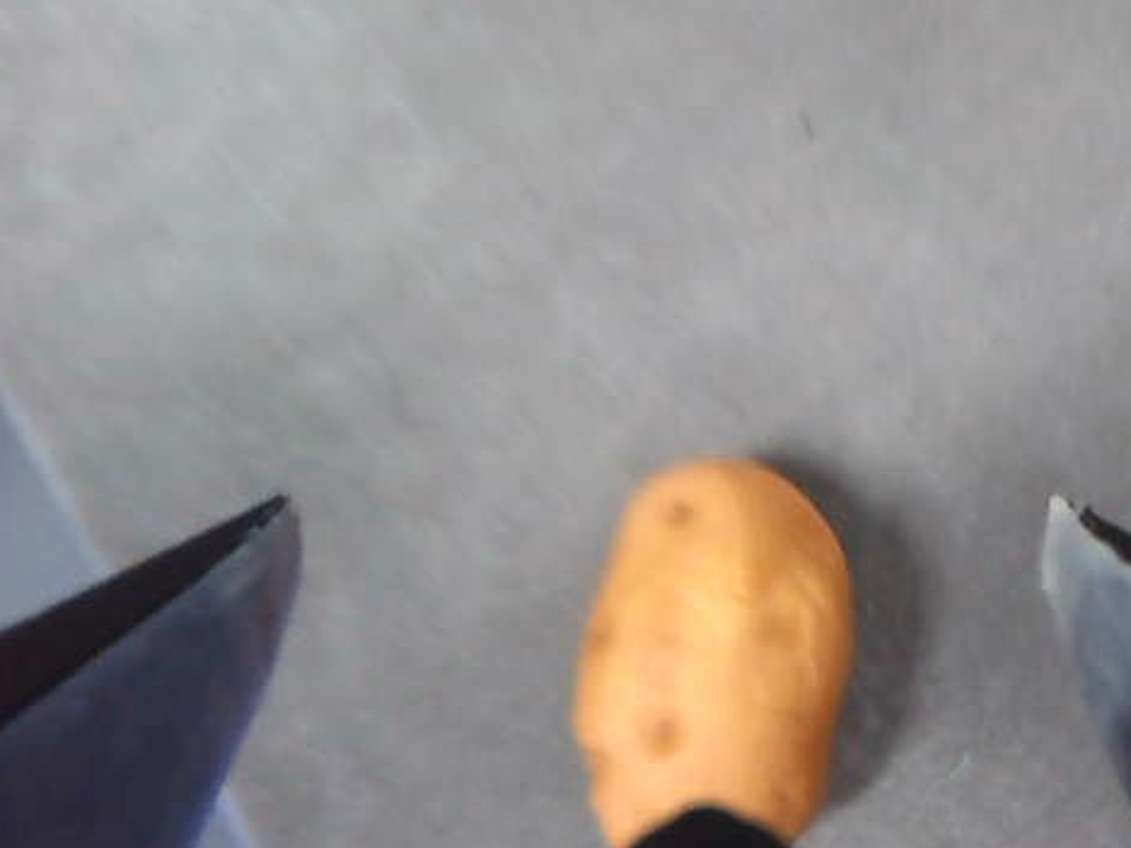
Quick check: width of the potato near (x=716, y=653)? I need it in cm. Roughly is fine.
~6 centimeters
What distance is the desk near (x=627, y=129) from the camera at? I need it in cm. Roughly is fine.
~33 centimeters
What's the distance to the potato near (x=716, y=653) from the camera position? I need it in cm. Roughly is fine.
~22 centimeters
